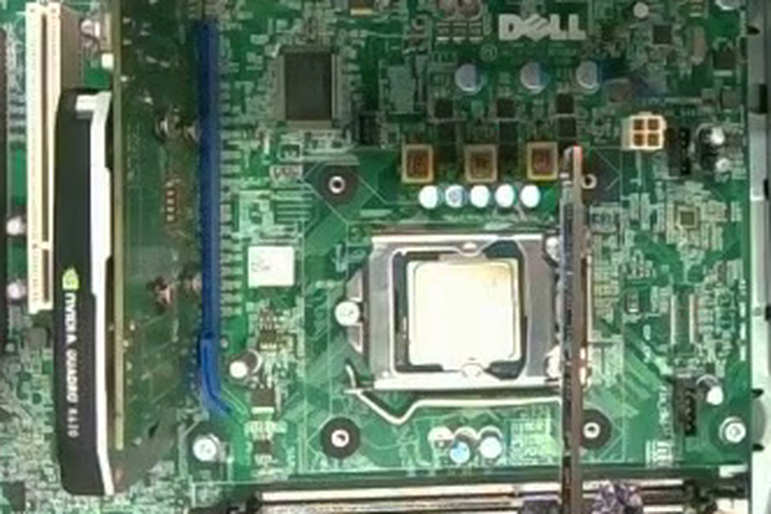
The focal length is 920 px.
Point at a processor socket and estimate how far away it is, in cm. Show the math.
Pixel: (458, 305)
Endpoints: (450, 233), (450, 389)
Size in pixels = 389 - 233 = 156 px
Physical size ≈ 4.6 cm
Depth = focal length × physical size / size in pixels = 920 × 4.6 / 156 = 27.1 cm
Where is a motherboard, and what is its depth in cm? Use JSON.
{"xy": [251, 177], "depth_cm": 27.2}
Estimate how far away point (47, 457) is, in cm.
26.6
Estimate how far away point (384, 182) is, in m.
0.274
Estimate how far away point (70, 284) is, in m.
0.200
